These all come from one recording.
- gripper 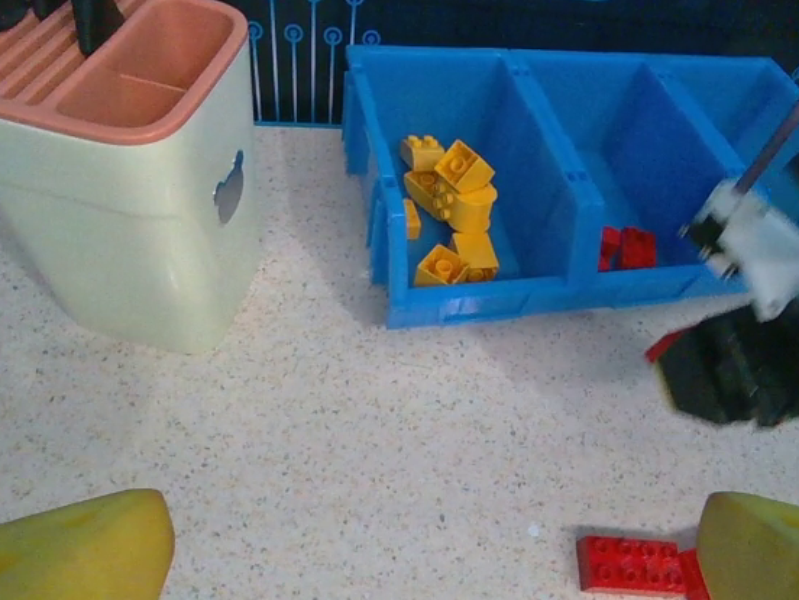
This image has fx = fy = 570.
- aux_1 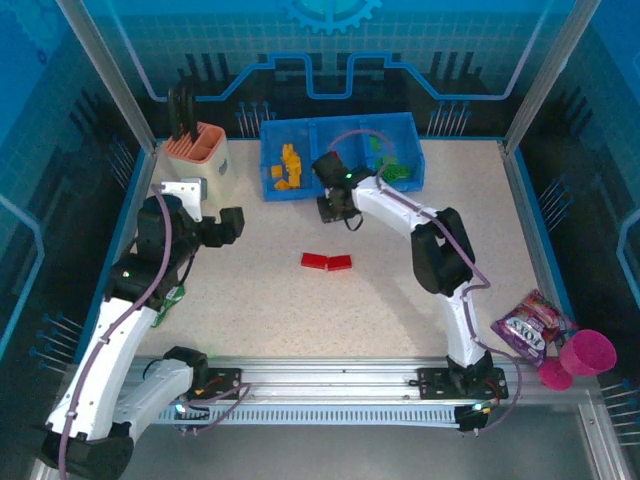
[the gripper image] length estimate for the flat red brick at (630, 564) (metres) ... 0.067
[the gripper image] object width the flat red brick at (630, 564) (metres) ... 0.032
